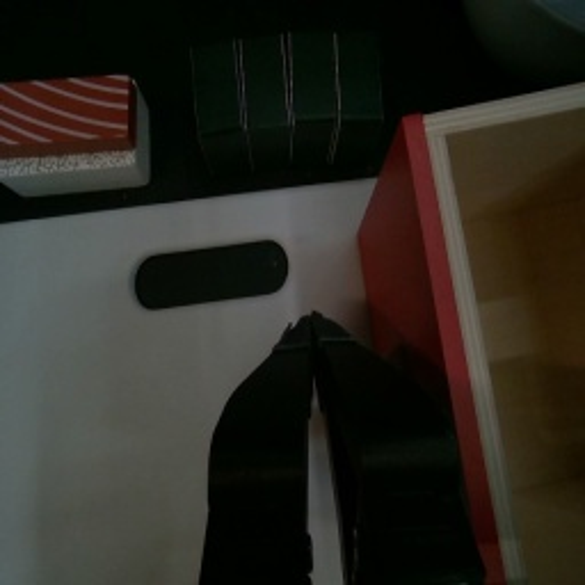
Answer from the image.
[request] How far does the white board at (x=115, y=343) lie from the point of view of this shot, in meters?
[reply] 0.191 m
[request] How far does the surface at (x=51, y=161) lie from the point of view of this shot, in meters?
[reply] 0.182 m
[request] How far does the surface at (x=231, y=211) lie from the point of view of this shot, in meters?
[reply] 0.202 m
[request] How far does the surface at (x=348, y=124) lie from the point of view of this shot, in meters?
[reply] 0.177 m
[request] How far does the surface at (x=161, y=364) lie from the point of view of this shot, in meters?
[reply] 0.190 m
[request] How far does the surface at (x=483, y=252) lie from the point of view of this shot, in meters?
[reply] 0.195 m
